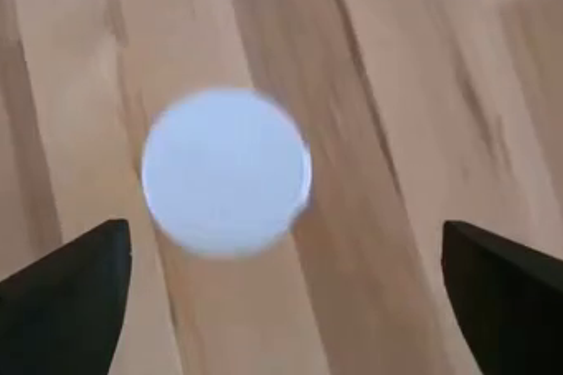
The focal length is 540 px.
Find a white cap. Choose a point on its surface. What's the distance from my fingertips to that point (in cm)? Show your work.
Where the fingertips would meet: pixel (296, 241), depth ≈ 10.9 cm
White cap: pixel (225, 152), depth ≈ 14.4 cm
Forward = object depth - fingertip depth = 14.4 - 10.9 = 3.5 cm
Right of the fingertips ≈ -1.6 cm
Down from the fingertips ≈ -1.8 cm
Straight-line distance = √(forward² + right² + down²) = √(3.5² + (-1.6)² + (-1.8)²) = 4.2 cm
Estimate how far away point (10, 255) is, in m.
0.21
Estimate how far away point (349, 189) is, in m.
0.20
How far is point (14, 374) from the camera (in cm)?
6.3
